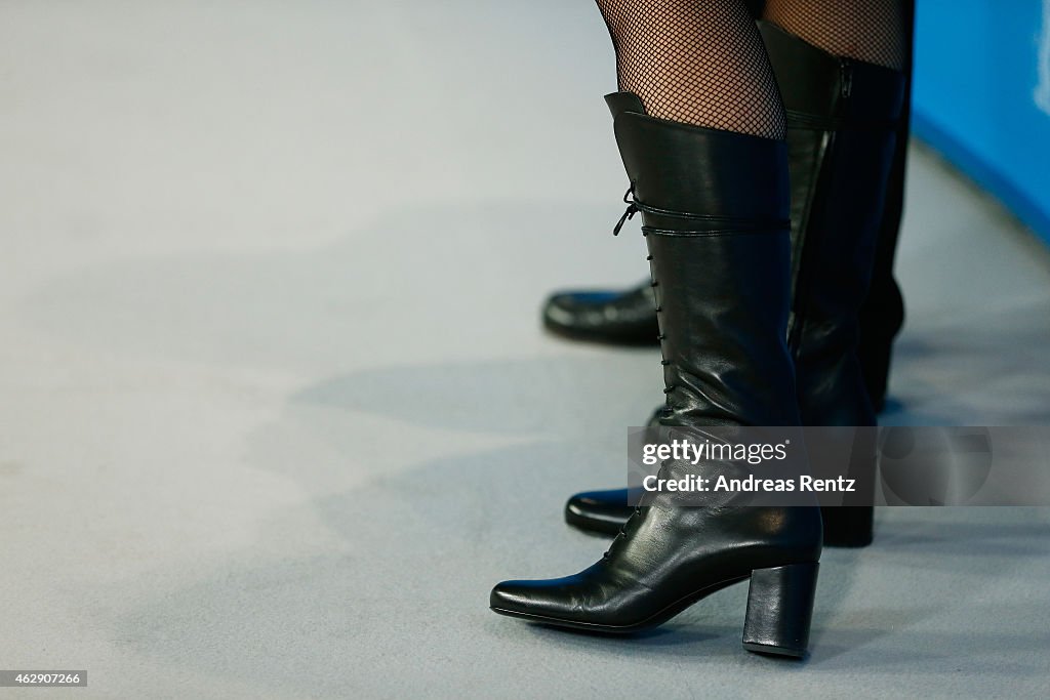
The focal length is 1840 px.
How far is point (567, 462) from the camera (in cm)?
161.6
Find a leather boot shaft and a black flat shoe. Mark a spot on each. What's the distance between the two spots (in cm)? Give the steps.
Leather boot shaft: at (835, 211), depth ≈ 145.5 cm
Black flat shoe: at (604, 316), depth ≈ 189.3 cm
Gap across the image ≈ 18.0 cm
Depth gap = 189.3 - 145.5 = 43.8 cm
Straight-line distance = sqrt(gap across the image^2 + depth gap^2) = sqrt(18.0^2 + 43.8^2) = 47.4 cm
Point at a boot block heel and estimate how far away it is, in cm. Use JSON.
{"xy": [780, 610], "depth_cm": 128.0}
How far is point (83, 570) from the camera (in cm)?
141.1
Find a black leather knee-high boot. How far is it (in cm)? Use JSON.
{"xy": [704, 386], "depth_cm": 129.0}
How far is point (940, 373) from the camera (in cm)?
181.4
